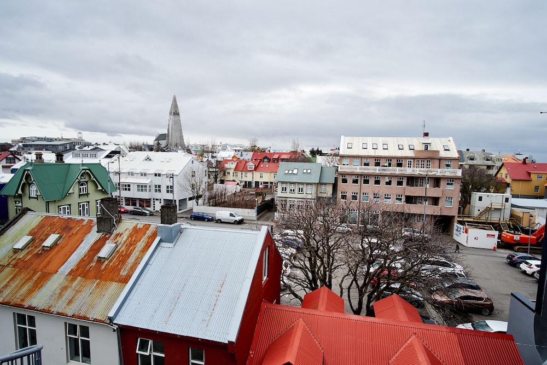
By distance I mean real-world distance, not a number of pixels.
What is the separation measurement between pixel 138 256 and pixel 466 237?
113 ft

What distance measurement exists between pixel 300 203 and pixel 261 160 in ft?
129

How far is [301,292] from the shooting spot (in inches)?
840

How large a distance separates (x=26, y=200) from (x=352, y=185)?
3512 centimetres

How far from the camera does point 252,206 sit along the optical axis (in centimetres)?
4522

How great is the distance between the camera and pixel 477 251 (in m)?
31.0

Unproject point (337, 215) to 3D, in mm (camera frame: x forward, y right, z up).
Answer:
(21547, 4746, -2424)

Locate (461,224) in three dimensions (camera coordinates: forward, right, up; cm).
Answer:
(3722, 2404, -537)

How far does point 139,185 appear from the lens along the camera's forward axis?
150ft

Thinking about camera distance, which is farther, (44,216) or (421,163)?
(421,163)

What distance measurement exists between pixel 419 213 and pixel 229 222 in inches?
970

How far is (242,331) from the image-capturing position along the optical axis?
30.6ft

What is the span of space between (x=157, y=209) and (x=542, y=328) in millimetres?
46258

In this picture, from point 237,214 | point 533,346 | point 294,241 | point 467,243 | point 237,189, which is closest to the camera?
point 533,346

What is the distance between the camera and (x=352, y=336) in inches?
398

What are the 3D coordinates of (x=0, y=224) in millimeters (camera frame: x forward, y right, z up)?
(26578, -24838, -3837)

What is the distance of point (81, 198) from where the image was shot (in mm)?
28953

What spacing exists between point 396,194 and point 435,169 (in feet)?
18.0

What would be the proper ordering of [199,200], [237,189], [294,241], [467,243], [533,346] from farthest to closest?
[237,189], [199,200], [467,243], [294,241], [533,346]

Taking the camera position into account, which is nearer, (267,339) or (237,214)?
(267,339)

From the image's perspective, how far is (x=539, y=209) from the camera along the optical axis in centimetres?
3322

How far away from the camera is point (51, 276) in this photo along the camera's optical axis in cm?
1167

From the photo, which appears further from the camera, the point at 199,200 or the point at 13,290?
the point at 199,200
